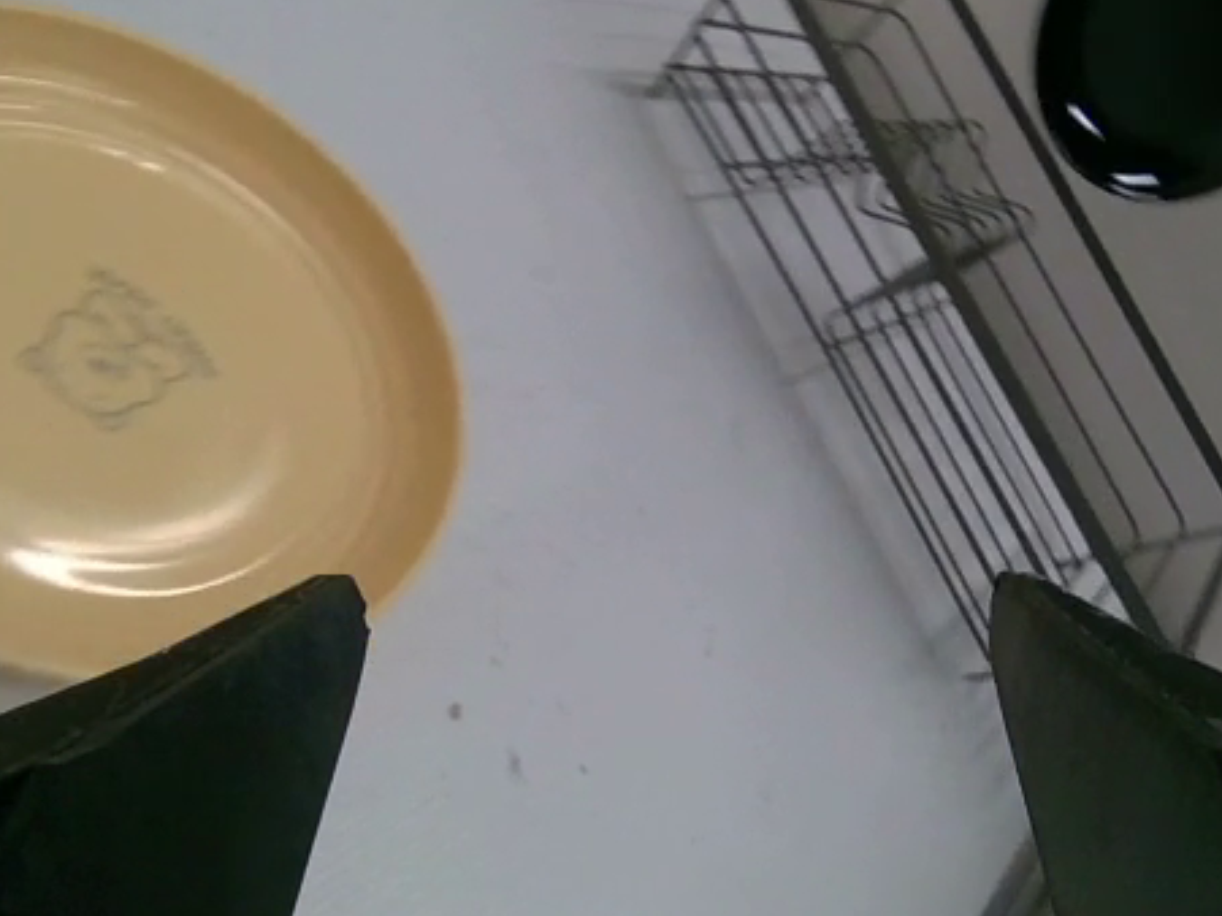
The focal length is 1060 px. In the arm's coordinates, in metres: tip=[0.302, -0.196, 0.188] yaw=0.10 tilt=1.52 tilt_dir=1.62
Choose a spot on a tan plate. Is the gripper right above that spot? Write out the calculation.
Tan plate: at (144, 364)
Going straight down, the gripper lands at: (173, 856)
Error right in the picture ≈ -0.047 m
Error up in the picture ≈ 0.126 m
Picture right, in the arm's axes = (cos(yaw), sin(yaw)) = (cos(0.10), sin(0.10)) = (0.995, 0.100)
Picture up, in the arm's axes = (-sin(yaw), cos(yaw)) = (-0.100, 0.995)
Move = error right × picture right + error up × picture up = -0.047 × (0.995, 0.100) + 0.126 × (-0.100, 0.995) = (-0.059, 0.121) m
New position = tip + move = (0.302, -0.196) + (-0.059, 0.121) = (0.243, -0.075) m
Distance to move = √((-0.059)² + 0.121²) = 0.135 m
Lined up (within 0.02 m)? 0.135 ≥ 0.02, so no
